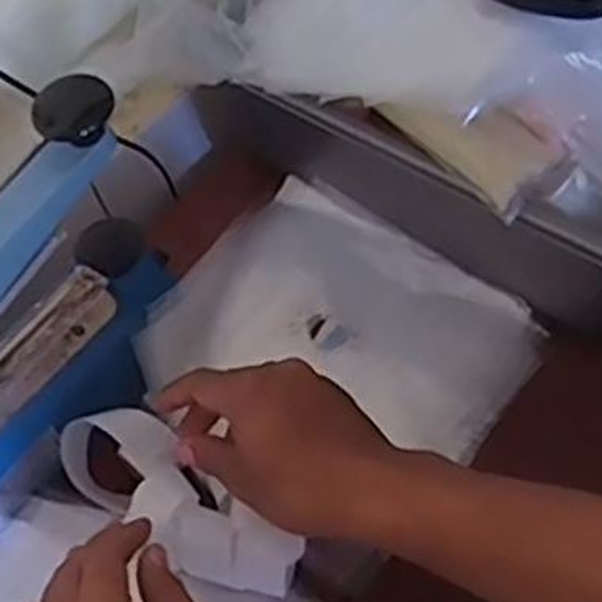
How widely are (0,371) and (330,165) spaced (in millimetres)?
284

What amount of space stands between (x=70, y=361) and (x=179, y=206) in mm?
210

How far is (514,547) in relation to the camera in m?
0.418

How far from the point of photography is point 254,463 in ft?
1.585

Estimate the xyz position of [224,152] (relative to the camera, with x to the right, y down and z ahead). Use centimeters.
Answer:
(-6.0, -11.6, 74.0)

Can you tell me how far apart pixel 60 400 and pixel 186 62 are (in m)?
0.240

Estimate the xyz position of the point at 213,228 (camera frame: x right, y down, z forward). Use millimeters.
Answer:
(-69, -57, 753)

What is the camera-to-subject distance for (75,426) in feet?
1.883

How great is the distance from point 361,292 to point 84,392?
0.199 metres

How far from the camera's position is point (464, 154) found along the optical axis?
54.5cm

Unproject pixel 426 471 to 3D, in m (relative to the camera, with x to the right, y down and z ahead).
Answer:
(0.062, 0.083, 0.464)

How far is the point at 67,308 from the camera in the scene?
0.588m

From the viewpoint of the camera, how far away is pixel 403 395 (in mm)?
613

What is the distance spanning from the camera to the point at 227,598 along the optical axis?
542 mm

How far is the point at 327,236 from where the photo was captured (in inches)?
26.98

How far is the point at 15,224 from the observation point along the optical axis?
519 millimetres

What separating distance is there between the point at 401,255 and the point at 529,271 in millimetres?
90

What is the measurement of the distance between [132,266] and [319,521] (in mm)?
216
